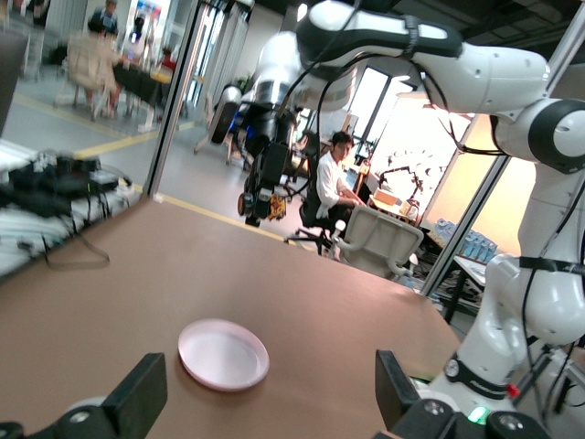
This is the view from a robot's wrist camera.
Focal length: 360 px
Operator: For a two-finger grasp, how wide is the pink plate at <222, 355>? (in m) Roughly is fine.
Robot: 0.18 metres.
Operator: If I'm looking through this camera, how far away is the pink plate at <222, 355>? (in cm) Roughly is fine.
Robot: 72 centimetres.
